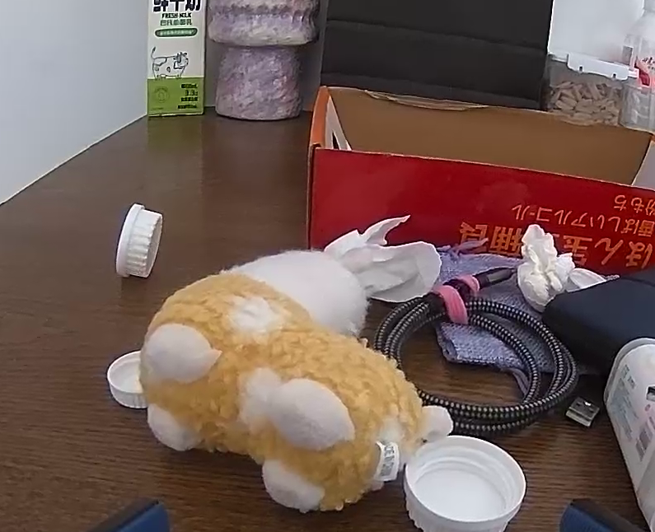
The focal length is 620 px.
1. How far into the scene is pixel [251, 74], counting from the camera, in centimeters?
Around 71.1 cm.
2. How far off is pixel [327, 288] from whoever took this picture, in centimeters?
Close to 25.1 cm.
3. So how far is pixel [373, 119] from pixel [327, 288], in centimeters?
32.7 cm or so.
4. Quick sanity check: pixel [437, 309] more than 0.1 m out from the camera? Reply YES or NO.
YES.
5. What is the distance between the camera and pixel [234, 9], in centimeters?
Somewhere near 66.7 cm.
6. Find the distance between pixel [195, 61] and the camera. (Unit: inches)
Somewhere near 28.6 in.
